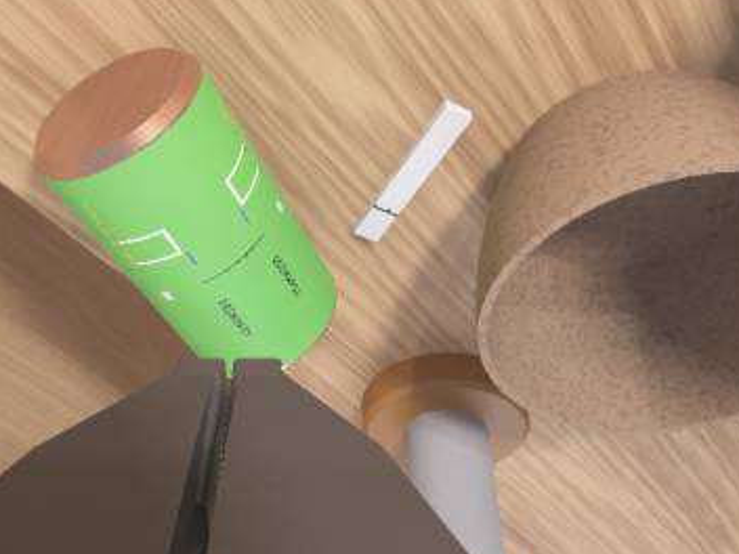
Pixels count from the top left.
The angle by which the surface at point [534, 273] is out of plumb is 20°.
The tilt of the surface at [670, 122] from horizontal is 81°.
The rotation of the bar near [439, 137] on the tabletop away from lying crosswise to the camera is 61°.
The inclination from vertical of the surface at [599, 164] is 6°.
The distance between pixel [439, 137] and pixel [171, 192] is 11.1 cm.
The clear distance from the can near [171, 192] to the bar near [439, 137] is 1.9 cm.
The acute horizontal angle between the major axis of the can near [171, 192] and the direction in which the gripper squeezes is 65°.
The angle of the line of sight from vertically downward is 46°.
